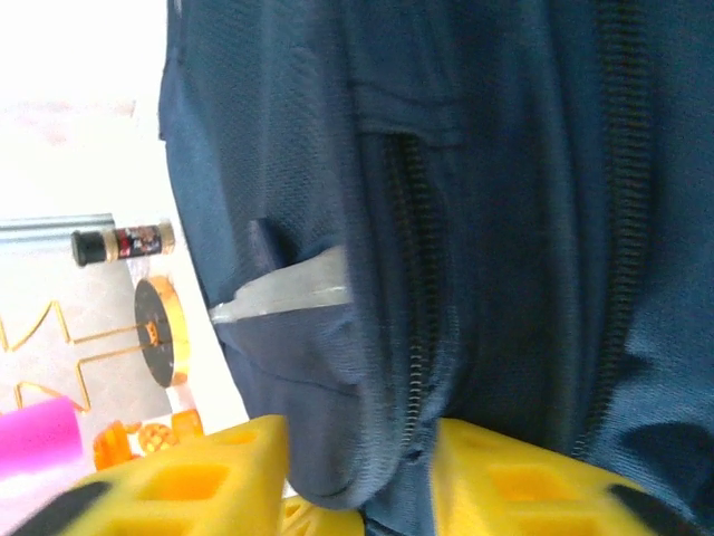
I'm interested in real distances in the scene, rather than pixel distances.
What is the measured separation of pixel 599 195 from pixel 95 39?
1.879 ft

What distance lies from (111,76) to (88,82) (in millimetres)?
26

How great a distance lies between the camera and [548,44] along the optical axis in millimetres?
74

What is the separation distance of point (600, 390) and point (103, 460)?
58.8 cm

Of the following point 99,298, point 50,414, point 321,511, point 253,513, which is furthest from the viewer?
point 99,298

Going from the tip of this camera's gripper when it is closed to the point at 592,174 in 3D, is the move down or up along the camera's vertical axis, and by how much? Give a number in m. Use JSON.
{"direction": "up", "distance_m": 0.054}

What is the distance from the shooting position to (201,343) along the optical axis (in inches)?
21.06

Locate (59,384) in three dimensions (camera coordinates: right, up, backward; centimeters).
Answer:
(-35.4, -13.5, -51.8)

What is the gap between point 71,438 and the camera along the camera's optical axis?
1.420 ft

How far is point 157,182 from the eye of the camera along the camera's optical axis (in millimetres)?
561

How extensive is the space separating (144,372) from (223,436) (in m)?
0.74

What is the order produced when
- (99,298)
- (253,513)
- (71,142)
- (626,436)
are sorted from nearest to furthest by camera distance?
1. (253,513)
2. (626,436)
3. (71,142)
4. (99,298)

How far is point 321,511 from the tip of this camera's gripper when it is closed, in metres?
0.06

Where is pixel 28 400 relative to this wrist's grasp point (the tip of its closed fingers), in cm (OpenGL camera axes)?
(-36.8, -10.8, -39.3)

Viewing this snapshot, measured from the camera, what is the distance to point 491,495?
2.42 inches

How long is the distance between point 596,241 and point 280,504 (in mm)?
81

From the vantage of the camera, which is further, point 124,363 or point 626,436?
point 124,363

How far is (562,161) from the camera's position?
0.256 ft

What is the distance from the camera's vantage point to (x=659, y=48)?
0.07m

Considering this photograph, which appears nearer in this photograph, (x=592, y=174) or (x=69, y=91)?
(x=592, y=174)

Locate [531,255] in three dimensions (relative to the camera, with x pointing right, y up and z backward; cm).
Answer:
(3.3, 0.3, -8.2)

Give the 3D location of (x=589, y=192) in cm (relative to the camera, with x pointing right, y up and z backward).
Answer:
(4.3, 1.4, -8.0)

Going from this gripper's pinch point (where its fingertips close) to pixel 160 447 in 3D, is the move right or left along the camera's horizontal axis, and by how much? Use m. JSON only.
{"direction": "left", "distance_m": 0.240}

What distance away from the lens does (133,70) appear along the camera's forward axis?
21.14 inches

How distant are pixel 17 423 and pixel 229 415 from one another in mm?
201

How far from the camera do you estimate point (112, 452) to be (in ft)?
1.68

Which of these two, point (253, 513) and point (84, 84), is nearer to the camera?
point (253, 513)
